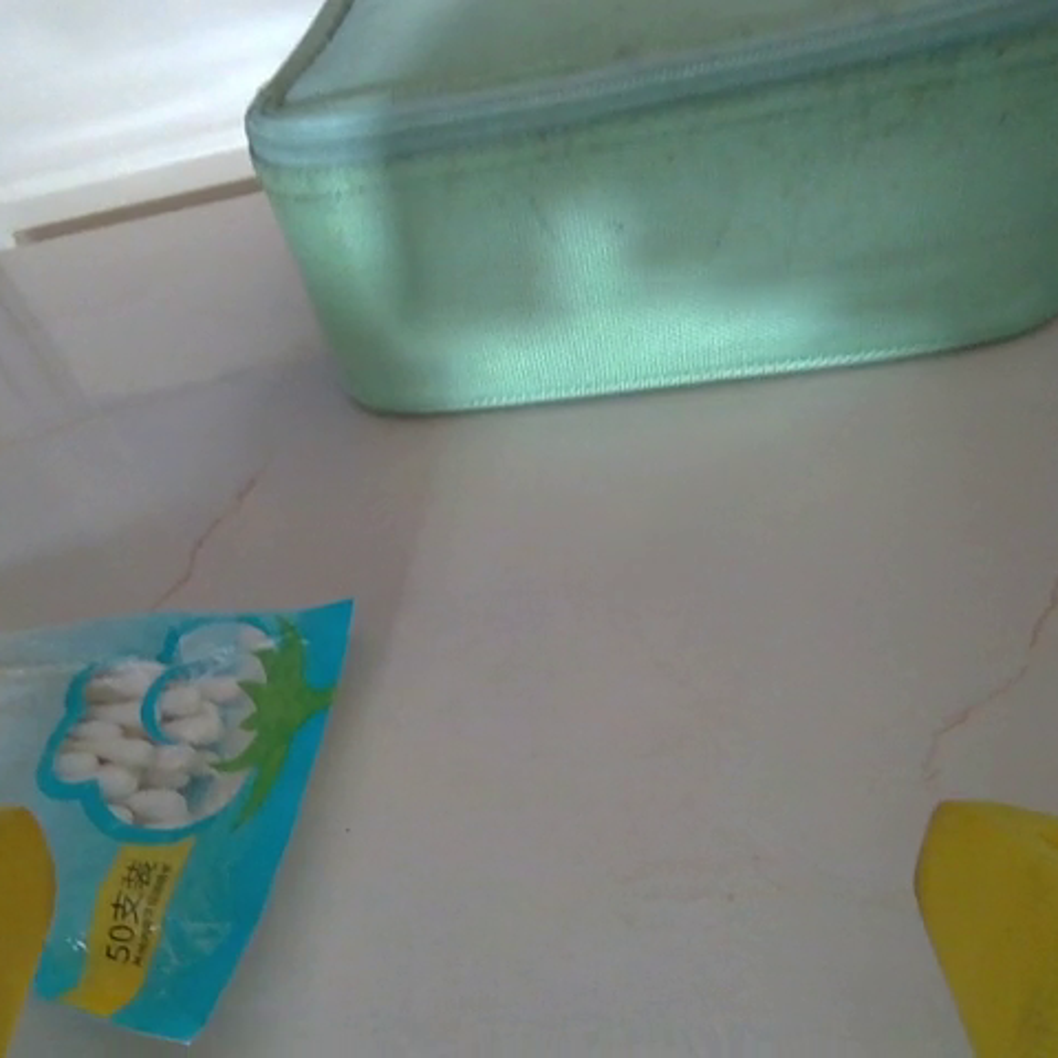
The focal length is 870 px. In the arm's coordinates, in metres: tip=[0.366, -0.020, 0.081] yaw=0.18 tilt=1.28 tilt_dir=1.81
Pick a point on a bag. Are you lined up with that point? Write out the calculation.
Bag: pixel (541, 199)
Spot straight below the gripper: (563, 1046)
Error right in the picture ≈ 0.016 m, after correcting for the viewing angle (in raw pixels, the point is left of the landing spot)
Error up in the picture ≈ 0.160 m
Picture right, in the arm's axes = (cos(yaw), sin(yaw)) = (cos(0.18), sin(0.18)) = (0.984, 0.179)
Picture up, in the arm's axes = (-sin(yaw), cos(yaw)) = (-0.179, 0.984)
Move = error right × picture right + error up × picture up = 0.016 × (0.984, 0.179) + 0.160 × (-0.179, 0.984) = (-0.013, 0.160) m
Target = tip + move = (0.366, -0.020) + (-0.013, 0.160) = (0.353, 0.140) m
Distance to move = √((-0.013)² + 0.160²) = 0.161 m
Lined up (within 0.02 m)? 0.161 ≥ 0.02, so no
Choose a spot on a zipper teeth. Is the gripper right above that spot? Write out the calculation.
Zipper teeth: pixel (369, 133)
Spot straight below the gripper: (563, 1046)
Error right in the picture ≈ -0.022 m
Error up in the picture ≈ 0.171 m
Picture right, in the arm's axes = (cos(yaw), sin(yaw)) = (cos(0.18), sin(0.18)) = (0.984, 0.179)
Picture up, in the arm's axes = (-sin(yaw), cos(yaw)) = (-0.179, 0.984)
Move = error right × picture right + error up × picture up = -0.022 × (0.984, 0.179) + 0.171 × (-0.179, 0.984) = (-0.052, 0.164) m
Target = tip + move = (0.366, -0.020) + (-0.052, 0.164) = (0.314, 0.144) m
Distance to move = √((-0.052)² + 0.164²) = 0.172 m
Lined up (within 0.02 m)? 0.172 ≥ 0.02, so no
